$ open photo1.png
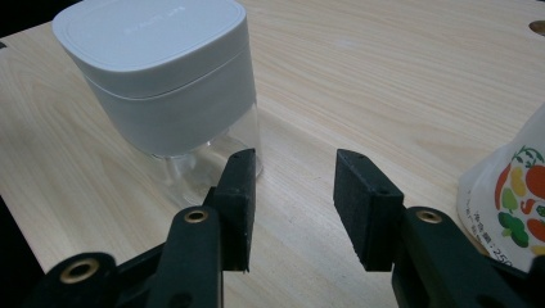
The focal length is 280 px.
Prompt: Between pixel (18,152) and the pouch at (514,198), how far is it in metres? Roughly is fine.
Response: Approx. 0.34 meters

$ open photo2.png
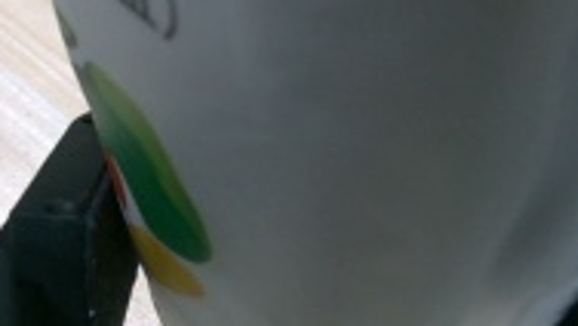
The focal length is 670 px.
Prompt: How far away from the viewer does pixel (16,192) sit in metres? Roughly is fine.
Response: Approx. 0.21 meters

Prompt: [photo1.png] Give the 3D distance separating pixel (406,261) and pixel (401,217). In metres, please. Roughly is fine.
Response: Approx. 0.01 meters

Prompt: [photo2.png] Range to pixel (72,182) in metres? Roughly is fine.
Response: Approx. 0.08 meters

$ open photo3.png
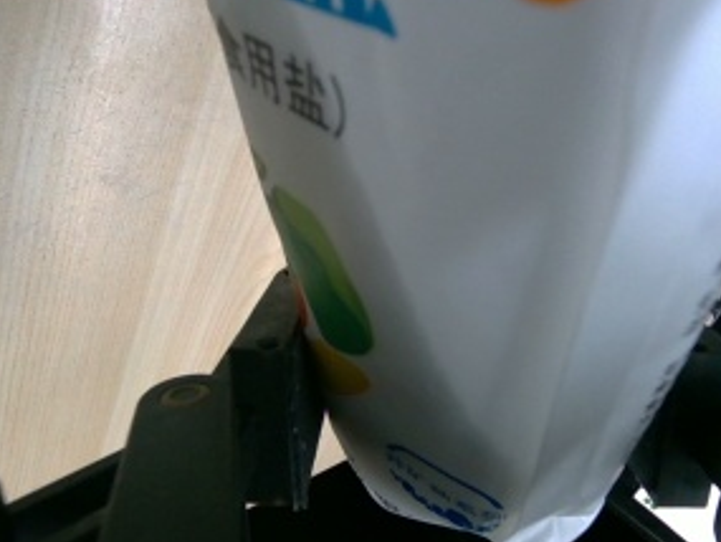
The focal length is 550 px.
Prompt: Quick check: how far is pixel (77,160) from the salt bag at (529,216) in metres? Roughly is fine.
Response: Approx. 0.17 meters

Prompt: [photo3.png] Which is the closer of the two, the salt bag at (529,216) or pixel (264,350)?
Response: The salt bag at (529,216)

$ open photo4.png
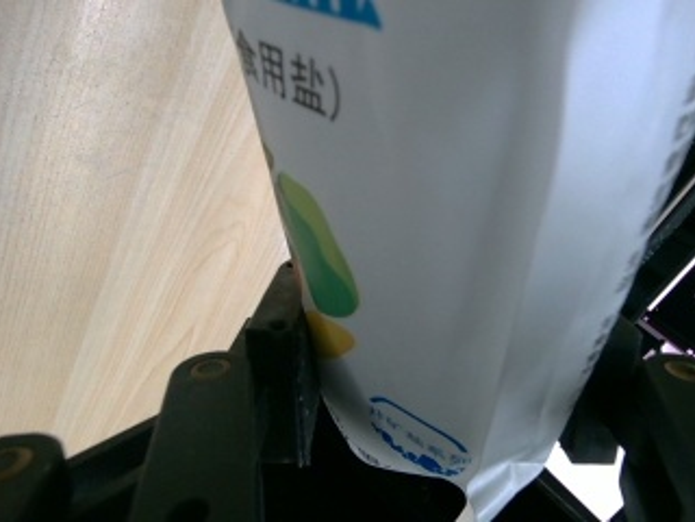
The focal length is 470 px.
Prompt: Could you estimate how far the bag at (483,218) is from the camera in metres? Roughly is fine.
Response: Approx. 0.05 meters

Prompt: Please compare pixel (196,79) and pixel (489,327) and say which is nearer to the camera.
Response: Pixel (489,327)

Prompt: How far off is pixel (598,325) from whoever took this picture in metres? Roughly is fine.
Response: Approx. 0.06 meters

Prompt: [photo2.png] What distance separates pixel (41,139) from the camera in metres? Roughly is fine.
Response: Approx. 0.23 meters

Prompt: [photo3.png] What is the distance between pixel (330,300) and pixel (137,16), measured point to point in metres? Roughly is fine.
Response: Approx. 0.14 meters

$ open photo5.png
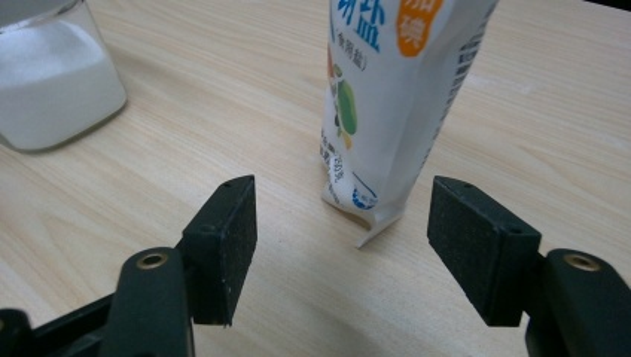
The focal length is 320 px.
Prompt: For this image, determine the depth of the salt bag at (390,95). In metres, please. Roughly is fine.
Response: Approx. 0.09 meters

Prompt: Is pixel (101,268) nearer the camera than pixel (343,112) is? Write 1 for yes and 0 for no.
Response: 0

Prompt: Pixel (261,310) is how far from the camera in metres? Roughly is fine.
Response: Approx. 0.14 meters

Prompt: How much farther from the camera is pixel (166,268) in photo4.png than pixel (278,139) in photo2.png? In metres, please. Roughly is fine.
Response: 0.21 meters

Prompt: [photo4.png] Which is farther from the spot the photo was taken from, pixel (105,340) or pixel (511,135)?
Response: Pixel (105,340)

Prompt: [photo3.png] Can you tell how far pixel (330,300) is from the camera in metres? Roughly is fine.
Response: Approx. 0.07 meters

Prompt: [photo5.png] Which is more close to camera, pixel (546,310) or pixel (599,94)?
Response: Pixel (546,310)

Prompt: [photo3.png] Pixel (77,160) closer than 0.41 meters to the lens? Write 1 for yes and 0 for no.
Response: 1

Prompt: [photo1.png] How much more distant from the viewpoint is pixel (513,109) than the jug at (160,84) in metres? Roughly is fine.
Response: Approx. 0.13 meters

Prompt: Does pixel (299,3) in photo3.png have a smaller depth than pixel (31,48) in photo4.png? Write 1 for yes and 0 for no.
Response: 1

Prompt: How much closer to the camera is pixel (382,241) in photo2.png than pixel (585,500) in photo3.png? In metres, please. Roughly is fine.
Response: 0.02 meters

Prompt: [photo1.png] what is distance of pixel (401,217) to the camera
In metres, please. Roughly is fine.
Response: Approx. 0.07 meters

